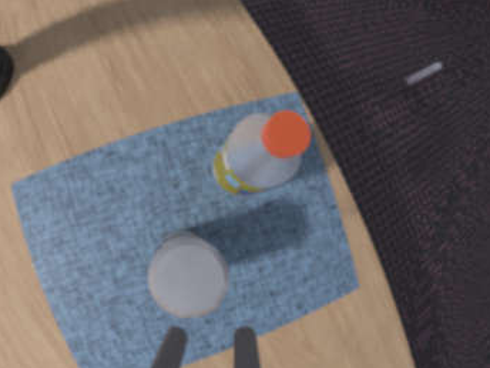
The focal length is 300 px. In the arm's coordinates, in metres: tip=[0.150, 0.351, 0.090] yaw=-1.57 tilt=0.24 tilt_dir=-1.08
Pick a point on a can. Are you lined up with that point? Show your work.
Can: at (188, 276)
Spot straight below the gripper: (193, 287)
Offset right in the picture ≈ -0.003 m
Offset up in the picture ≈ 0.008 m
Picture right, in the arm's axes = (cos(yaw), sin(yaw)) = (cos(-1.57), sin(-1.57)) = (0.001, -1.000)
Picture up, in the arm's axes = (-sin(yaw), cos(yaw)) = (1.000, 0.001)
Move = offset right × picture right + offset up × picture up = -0.003 × (0.001, -1.000) + 0.008 × (1.000, 0.001) = (0.008, 0.003) m
New position = tip + move = (0.150, 0.351) + (0.008, 0.003) = (0.158, 0.354) m
Distance to move = √(0.008² + 0.003²) = 0.009 m
Lined up (within 0.02 m)? 0.009 < 0.02, so yes
